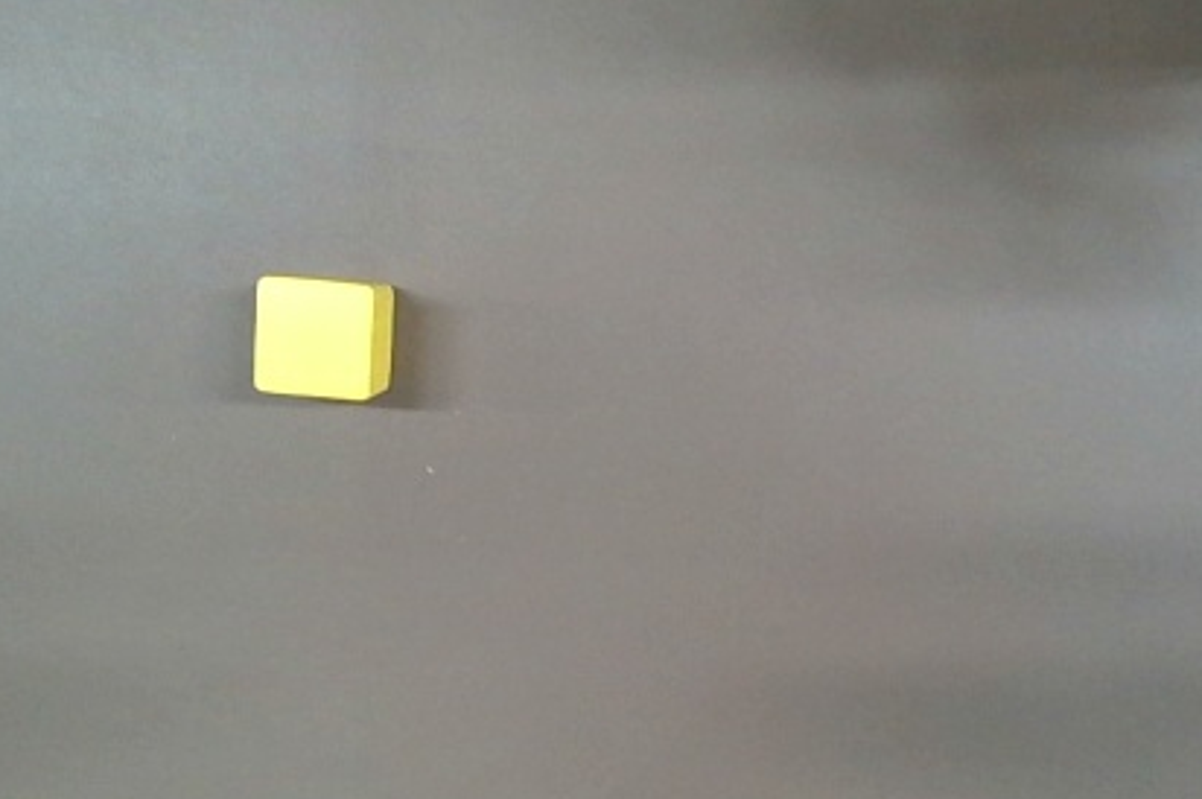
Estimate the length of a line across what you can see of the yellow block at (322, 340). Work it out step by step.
True span ≈ 4.9 cm
Edges: (318, 398), (328, 281)
Span in pixels = √((328 - 318)² + (398 - 281)²) = 117 px
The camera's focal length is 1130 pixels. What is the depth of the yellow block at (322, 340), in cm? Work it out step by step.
Distance from the camera = focal length · true span / span in pixels = 1130 · 4.9 / 117 = 47.3 cm
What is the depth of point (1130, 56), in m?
0.51
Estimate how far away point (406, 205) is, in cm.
51.8
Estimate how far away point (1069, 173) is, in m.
0.52
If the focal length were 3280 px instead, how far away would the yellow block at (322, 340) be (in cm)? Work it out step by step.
Distance from the camera = focal length · true span / span in pixels = 3280 · 4.9 / 117 = 137.4 cm
